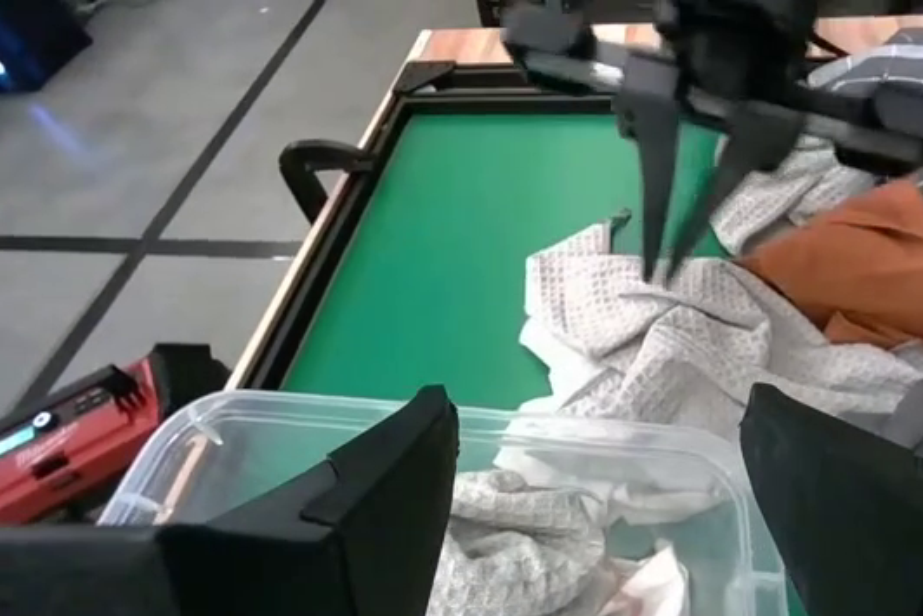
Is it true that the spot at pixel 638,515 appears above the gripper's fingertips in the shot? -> no
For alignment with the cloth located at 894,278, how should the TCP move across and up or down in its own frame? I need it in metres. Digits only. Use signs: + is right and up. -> [0.198, -0.037]
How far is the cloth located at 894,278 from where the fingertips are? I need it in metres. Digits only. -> 0.305
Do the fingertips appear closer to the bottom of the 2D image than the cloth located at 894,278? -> yes
